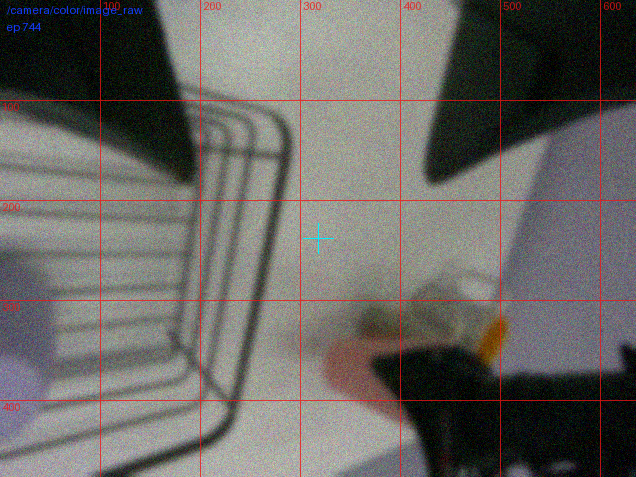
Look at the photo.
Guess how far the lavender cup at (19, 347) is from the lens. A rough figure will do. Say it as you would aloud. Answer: nineteen centimetres
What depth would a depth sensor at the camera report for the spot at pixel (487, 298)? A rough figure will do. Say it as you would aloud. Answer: seventy-six centimetres
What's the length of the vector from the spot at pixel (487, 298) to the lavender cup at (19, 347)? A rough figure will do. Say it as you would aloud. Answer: seventy-six centimetres
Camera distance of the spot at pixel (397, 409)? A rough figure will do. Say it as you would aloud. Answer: thirty-four centimetres
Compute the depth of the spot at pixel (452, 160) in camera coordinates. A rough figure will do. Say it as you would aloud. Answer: twelve centimetres
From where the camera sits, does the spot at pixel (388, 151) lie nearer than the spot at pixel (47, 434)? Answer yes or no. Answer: no
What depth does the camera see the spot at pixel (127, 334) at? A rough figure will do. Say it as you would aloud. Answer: thirty-five centimetres
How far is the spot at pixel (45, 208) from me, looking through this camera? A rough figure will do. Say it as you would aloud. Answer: twenty-eight centimetres
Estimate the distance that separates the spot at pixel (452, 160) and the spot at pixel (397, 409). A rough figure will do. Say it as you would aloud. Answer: twenty-nine centimetres
